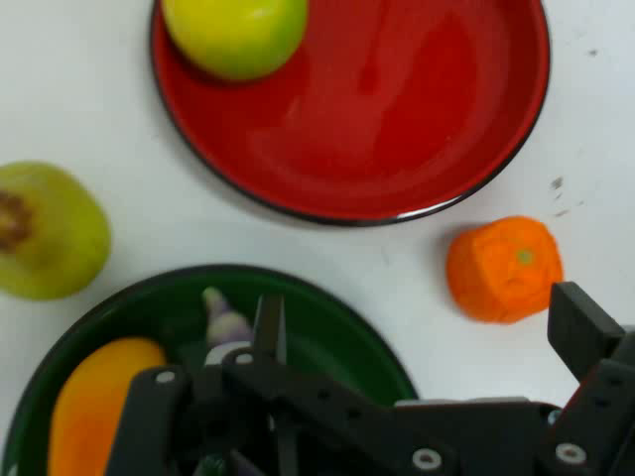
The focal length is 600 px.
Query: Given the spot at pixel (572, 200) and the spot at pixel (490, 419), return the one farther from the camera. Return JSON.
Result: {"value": "spot at pixel (572, 200)"}
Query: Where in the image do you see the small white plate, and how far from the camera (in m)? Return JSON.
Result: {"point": null, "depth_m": null}
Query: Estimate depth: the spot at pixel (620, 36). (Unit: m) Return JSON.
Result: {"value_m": 0.426}
